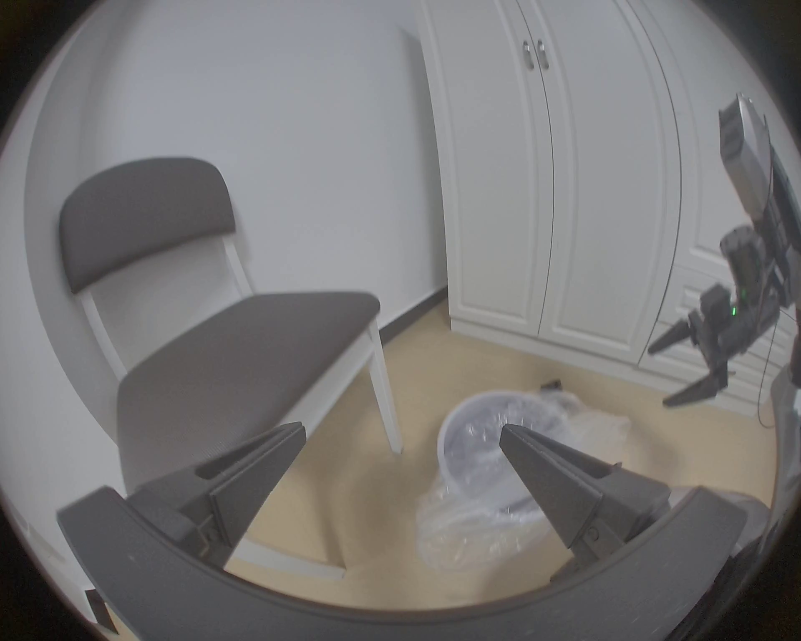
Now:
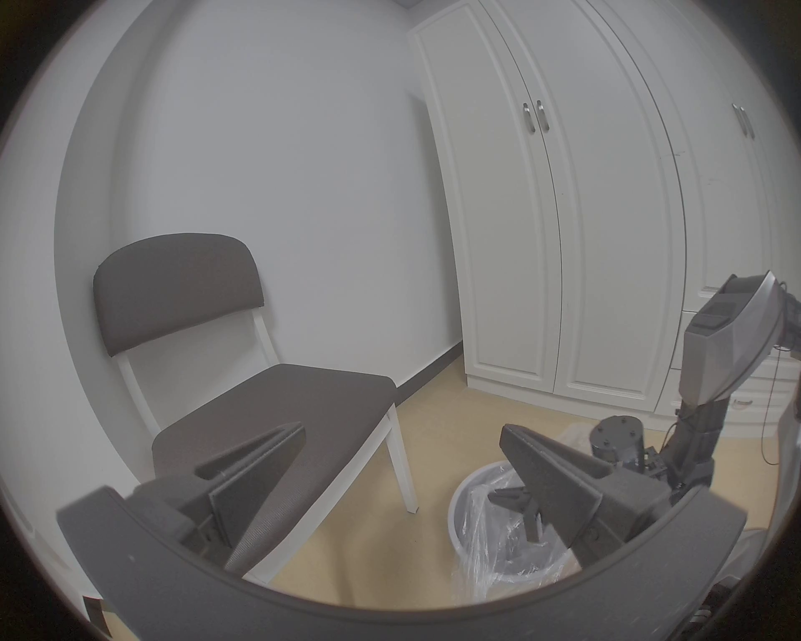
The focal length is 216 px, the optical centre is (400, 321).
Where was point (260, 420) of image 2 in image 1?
[226, 342]
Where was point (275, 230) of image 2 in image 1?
[249, 155]
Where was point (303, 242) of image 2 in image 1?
[280, 168]
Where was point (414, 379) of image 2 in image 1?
[396, 322]
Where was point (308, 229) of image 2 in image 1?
[285, 155]
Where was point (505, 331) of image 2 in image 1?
[492, 271]
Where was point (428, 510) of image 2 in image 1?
[413, 450]
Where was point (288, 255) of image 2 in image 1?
[262, 181]
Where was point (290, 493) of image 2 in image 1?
[249, 407]
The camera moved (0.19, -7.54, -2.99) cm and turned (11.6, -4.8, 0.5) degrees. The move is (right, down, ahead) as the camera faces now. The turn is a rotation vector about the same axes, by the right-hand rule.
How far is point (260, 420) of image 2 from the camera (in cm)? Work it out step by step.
Match in image 1: (226, 342)
Lens distortion: too large to triangulate
Depth ≈ 29.0 cm
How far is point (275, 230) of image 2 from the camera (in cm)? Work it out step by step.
Match in image 1: (249, 155)
Lens distortion: too large to triangulate
Depth ≈ 55.1 cm
